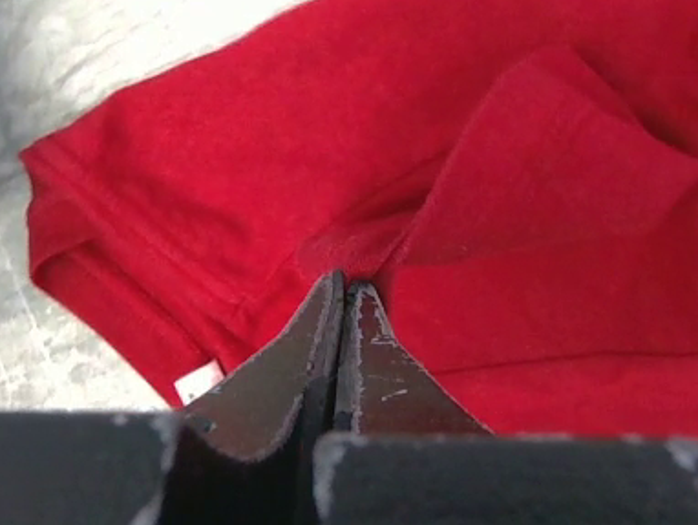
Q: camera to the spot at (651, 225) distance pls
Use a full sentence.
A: The camera sees the spot at (651, 225) at a depth of 24.8 cm.
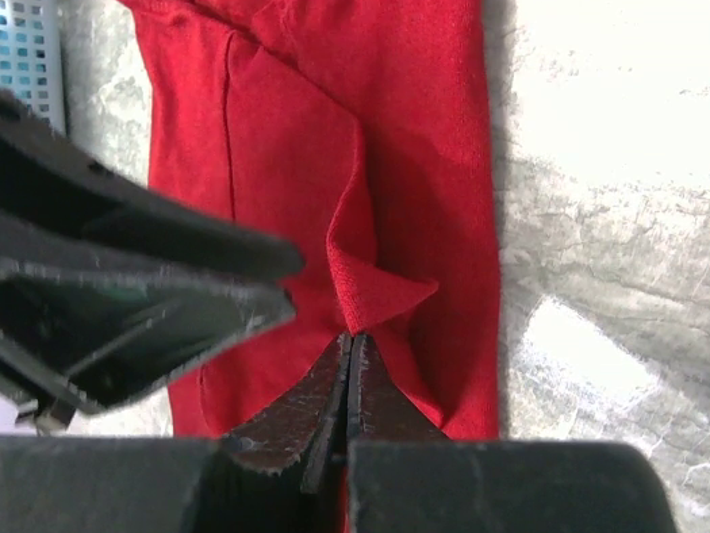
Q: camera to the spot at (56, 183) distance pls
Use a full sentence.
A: The camera sees the spot at (56, 183) at a depth of 18.7 cm.
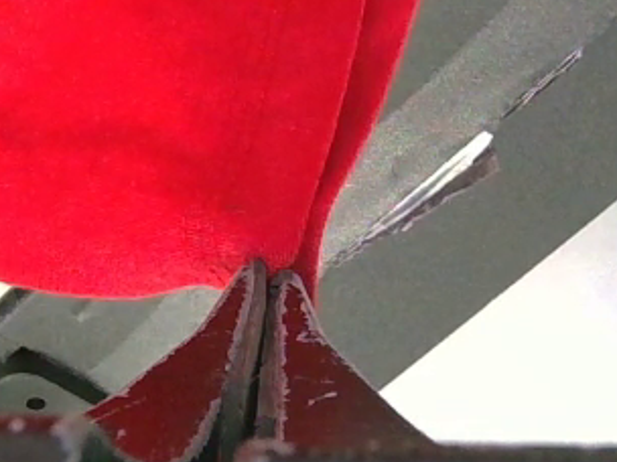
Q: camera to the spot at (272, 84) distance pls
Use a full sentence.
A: The camera sees the spot at (272, 84) at a depth of 19.8 cm.
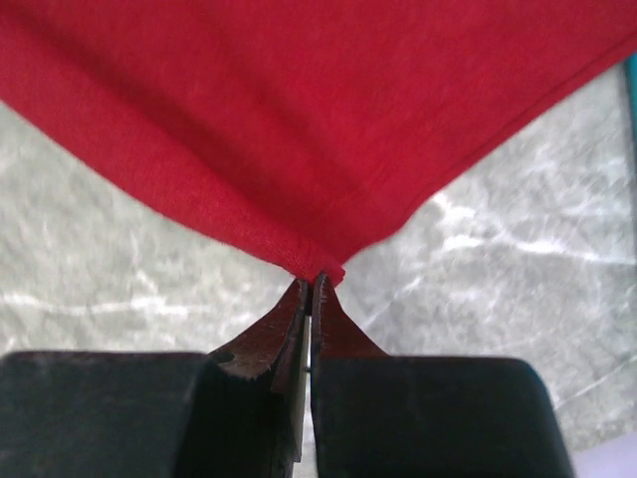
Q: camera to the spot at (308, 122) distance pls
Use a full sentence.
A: The camera sees the spot at (308, 122) at a depth of 17.0 cm.
